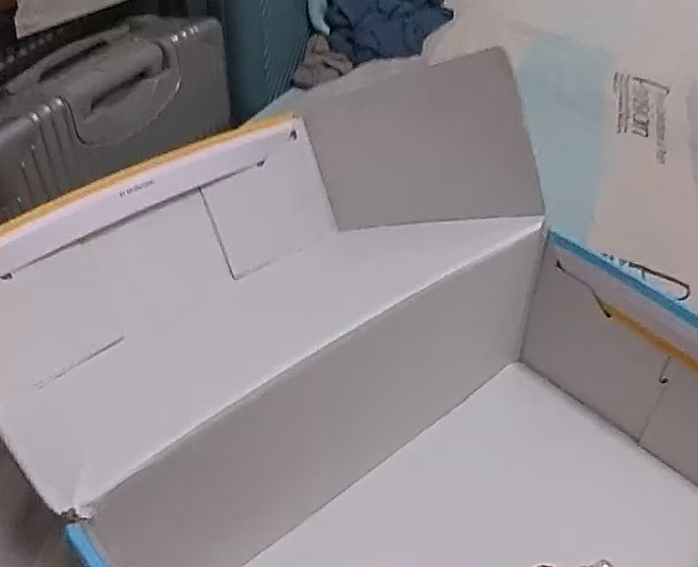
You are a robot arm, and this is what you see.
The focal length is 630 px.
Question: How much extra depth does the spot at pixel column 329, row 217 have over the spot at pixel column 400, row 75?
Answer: Estimated 4.7 in.

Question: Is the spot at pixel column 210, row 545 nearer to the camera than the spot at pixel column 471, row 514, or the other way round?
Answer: It looks like the spot at pixel column 210, row 545 is nearer.

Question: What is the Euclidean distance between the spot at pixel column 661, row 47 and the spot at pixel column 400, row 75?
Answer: 35.2 in or so.

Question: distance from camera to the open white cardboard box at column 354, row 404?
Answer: 13.1 in or so.

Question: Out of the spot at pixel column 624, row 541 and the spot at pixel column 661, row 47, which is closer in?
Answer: The closer one is the spot at pixel column 624, row 541.

